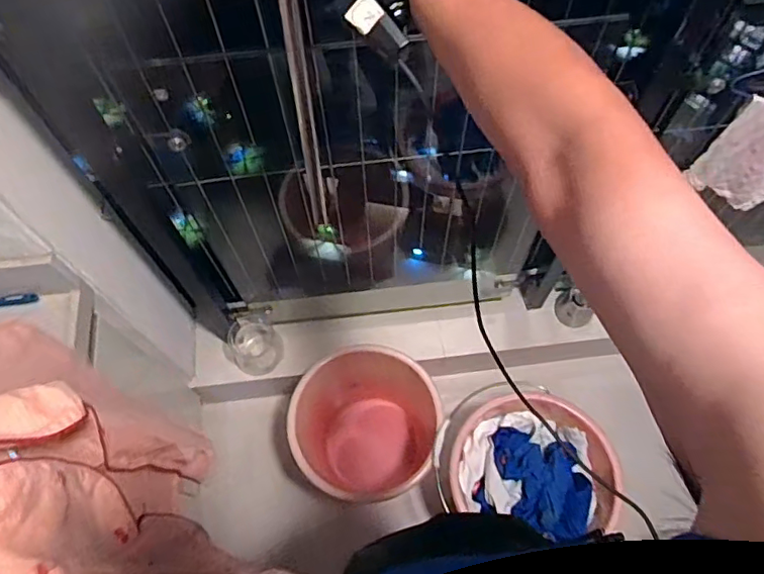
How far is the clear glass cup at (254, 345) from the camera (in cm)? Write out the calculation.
Edges: (254, 315), (254, 376)
True span ≈ 16.1 cm
Apparent span = 376 - 315 = 61 px
Focal length ≈ 570 px
Depth = focal length * true span / apparent span = 570 * 16.1 / 61 = 150.4 cm
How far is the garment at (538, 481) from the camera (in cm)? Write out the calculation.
Edges: (484, 468), (591, 508)
True span ≈ 25.7 cm
Apparent span = sqrt((591 - 484)^2 + (508 - 468)^2) = 114 px
Depth = focal length * true span / apparent span = 570 * 25.7 / 114 = 128.5 cm
